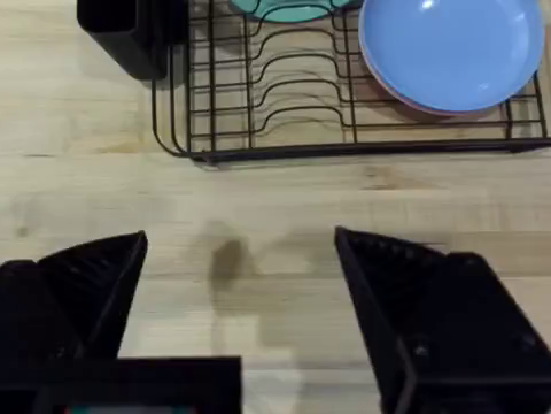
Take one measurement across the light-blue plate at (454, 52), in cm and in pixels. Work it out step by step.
Real size ≈ 17.0 cm
Edges: (363, 58), (541, 58)
Size in the image = 541 - 363 = 178 px
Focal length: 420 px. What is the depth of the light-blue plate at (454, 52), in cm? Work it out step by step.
Depth = focal length · real size / size in the image = 420 · 17.0 / 178 = 40.1 cm
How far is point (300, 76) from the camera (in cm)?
46.8
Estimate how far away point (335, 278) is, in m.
0.430
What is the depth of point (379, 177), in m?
0.445
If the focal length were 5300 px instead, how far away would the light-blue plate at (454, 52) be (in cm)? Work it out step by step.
Depth = focal length · real size / size in the image = 5300 · 17.0 / 178 = 506.2 cm
